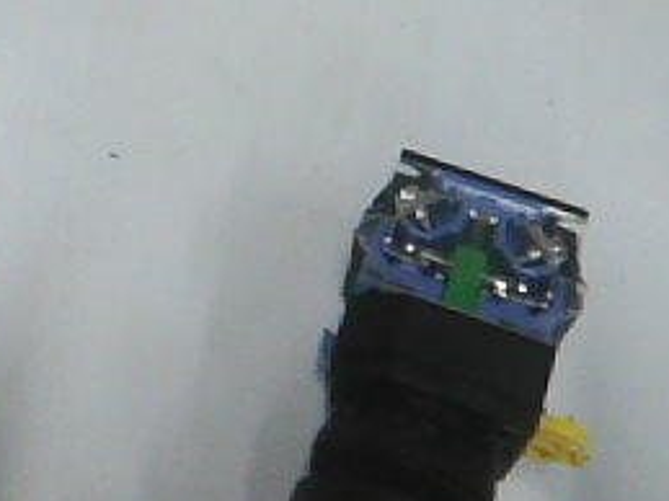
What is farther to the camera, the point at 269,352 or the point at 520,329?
the point at 269,352

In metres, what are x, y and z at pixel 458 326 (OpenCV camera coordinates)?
(0.019, 0.011, 0.197)

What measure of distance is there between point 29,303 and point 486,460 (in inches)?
3.34

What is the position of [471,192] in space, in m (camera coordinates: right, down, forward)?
(0.022, -0.009, 0.209)

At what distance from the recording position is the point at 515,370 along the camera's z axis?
0.196m

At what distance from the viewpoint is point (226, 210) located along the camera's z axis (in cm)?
23.5

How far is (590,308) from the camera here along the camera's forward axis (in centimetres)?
23.4

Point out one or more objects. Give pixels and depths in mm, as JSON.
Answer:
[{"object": "button", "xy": [430, 468], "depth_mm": 190}]

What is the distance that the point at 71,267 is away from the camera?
0.752 feet

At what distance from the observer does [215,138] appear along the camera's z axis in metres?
0.240

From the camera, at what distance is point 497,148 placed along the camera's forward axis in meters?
0.244

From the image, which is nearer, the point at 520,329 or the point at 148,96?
the point at 520,329

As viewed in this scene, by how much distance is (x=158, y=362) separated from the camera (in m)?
0.224

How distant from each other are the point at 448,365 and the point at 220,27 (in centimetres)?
9.1

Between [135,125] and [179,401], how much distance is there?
5.3 cm

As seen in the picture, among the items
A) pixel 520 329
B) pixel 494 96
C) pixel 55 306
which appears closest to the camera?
pixel 520 329

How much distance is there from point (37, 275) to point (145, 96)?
0.040 m

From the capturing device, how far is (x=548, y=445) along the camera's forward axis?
205 mm
